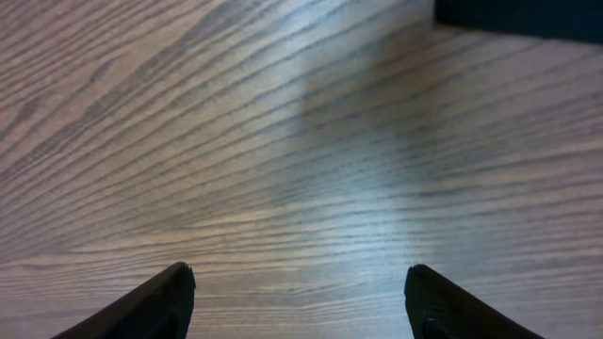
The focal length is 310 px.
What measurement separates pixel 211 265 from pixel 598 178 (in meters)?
0.246

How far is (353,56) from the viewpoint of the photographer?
150 millimetres

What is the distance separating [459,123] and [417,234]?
0.238 ft

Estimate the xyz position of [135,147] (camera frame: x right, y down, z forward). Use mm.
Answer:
(-110, -14, 205)

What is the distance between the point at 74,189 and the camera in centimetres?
23.7

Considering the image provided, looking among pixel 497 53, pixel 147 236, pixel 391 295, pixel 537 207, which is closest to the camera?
pixel 497 53

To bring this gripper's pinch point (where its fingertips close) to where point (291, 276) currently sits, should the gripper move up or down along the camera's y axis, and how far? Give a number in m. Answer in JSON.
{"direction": "down", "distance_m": 0.046}

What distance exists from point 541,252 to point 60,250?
1.225ft

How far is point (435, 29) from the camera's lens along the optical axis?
0.137m

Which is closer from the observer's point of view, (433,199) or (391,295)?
(433,199)

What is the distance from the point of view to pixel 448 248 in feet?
0.614

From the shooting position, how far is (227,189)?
0.204 meters

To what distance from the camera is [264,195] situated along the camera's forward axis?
199 mm

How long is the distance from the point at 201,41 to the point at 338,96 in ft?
0.260

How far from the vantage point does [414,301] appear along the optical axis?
8.9 centimetres

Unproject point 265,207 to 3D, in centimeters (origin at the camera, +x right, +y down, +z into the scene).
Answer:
(-2.2, 2.6, 20.4)

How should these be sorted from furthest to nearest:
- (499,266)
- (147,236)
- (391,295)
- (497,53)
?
1. (147,236)
2. (391,295)
3. (499,266)
4. (497,53)

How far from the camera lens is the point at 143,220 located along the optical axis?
9.28 inches

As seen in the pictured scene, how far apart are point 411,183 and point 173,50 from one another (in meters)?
0.152

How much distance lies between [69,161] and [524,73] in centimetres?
28.8

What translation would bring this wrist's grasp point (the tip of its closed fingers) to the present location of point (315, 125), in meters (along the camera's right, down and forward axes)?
(0.009, -0.058, 0.076)

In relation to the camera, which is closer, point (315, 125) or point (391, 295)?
point (315, 125)

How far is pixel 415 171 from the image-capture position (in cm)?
17.0

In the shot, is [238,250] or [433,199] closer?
[433,199]

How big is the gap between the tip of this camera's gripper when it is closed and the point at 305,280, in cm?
14.0

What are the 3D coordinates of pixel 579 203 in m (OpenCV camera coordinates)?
(0.147, 0.019, 0.158)

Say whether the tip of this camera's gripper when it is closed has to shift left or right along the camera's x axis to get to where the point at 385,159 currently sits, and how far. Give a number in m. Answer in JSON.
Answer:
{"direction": "right", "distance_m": 0.049}
